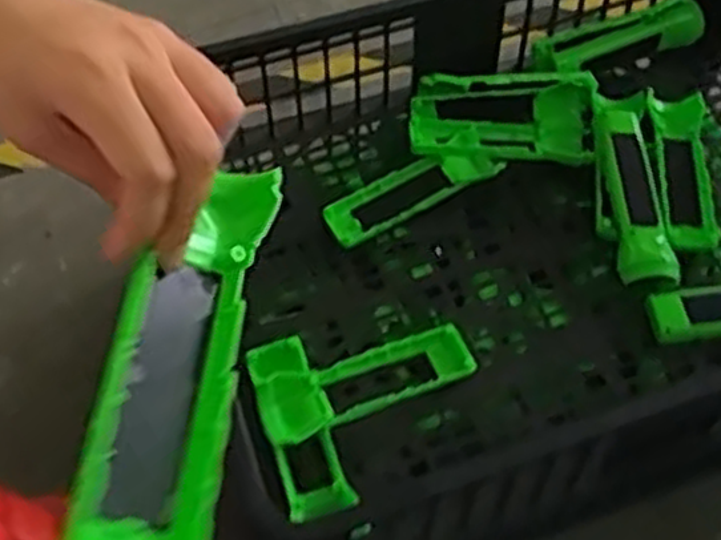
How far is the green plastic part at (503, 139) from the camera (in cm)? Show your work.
Edges: (409, 113), (589, 119)
True span ≈ 16.4 cm
Span in the image = √((589 − 409)² + (119 − 113)²) = 180 px
Focal length ≈ 940 px
Depth = focal length × true span ÷ span in the image = 940 × 16.4 ÷ 180 = 85.6 cm
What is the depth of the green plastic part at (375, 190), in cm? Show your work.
Edges: (340, 245), (501, 162)
True span ≈ 15.9 cm
Span in the image = √((501 − 340)² + (245 − 162)²) = 181 px
Depth = focal length × true span ÷ span in the image = 940 × 15.9 ÷ 181 = 82.6 cm
